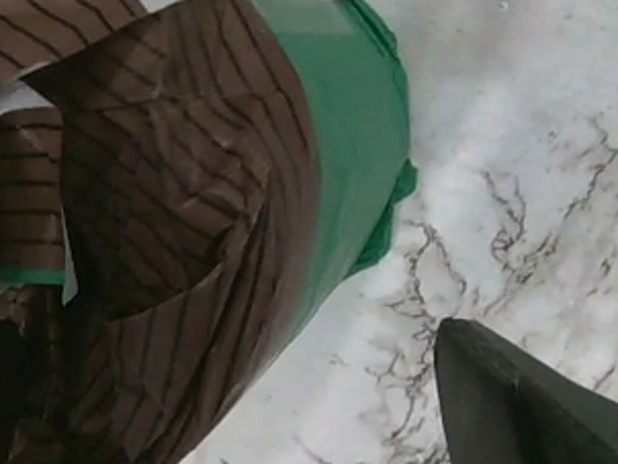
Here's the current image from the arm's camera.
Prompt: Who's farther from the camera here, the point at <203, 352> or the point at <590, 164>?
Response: The point at <590, 164>

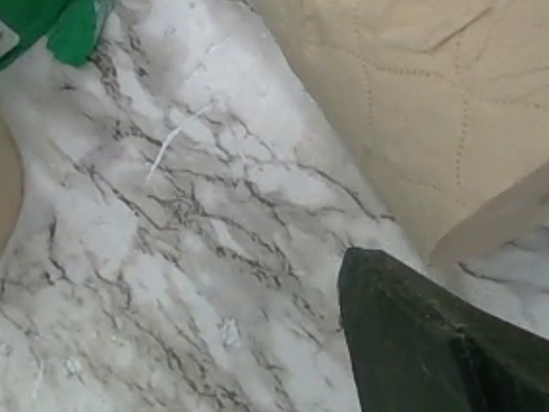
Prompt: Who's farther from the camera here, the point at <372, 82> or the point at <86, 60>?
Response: The point at <86, 60>

